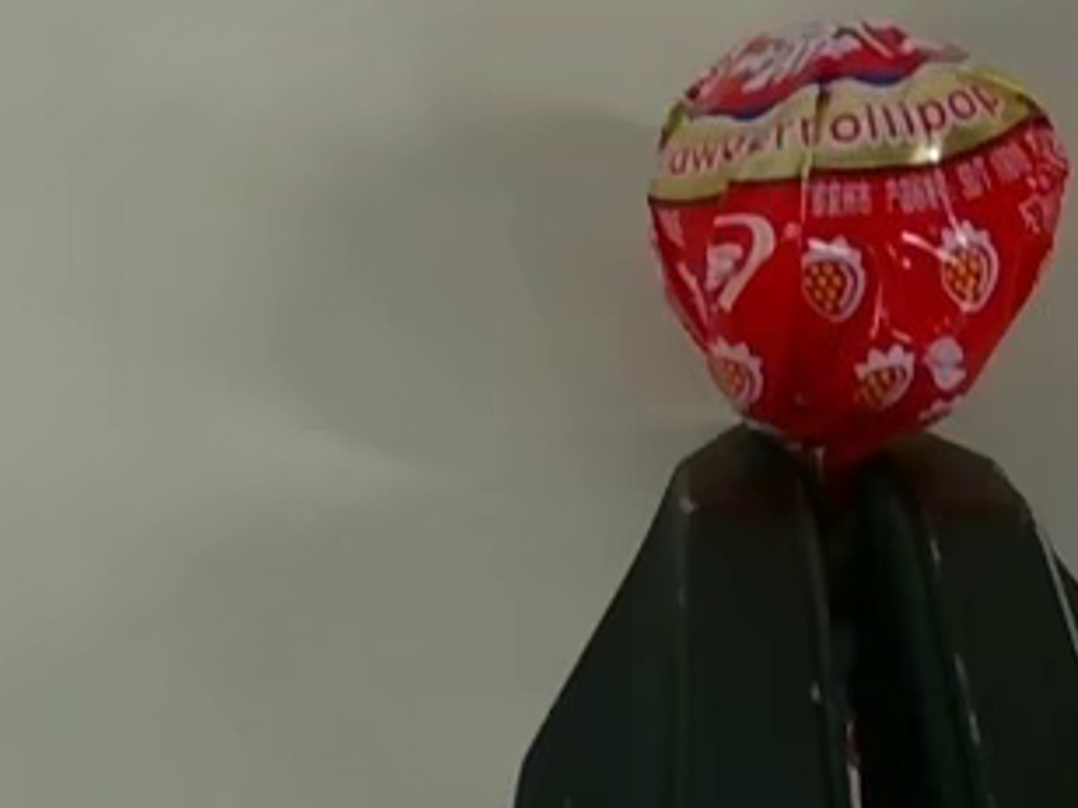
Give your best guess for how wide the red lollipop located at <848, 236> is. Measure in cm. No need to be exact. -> 3 centimeters
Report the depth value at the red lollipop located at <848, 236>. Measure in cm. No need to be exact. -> 8 centimeters
